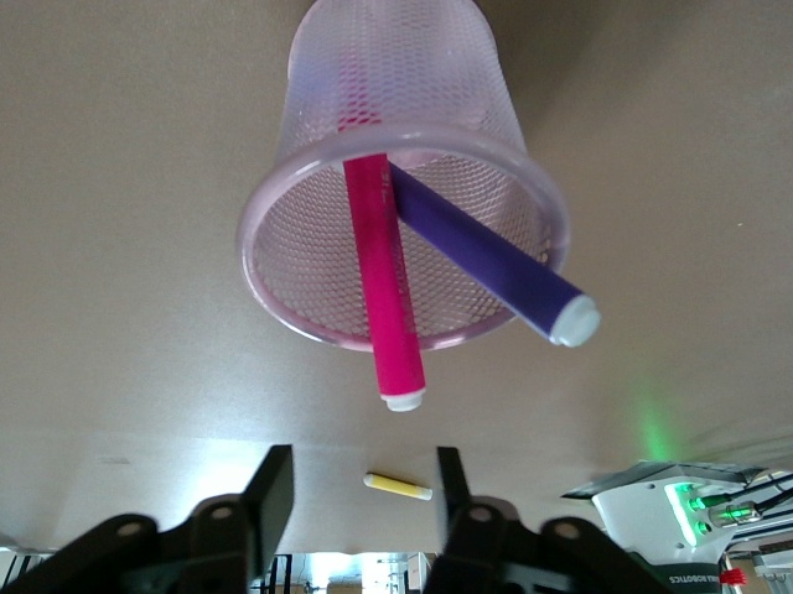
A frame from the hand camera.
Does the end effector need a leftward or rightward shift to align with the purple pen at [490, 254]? Right.
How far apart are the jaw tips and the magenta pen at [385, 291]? 0.074 m.
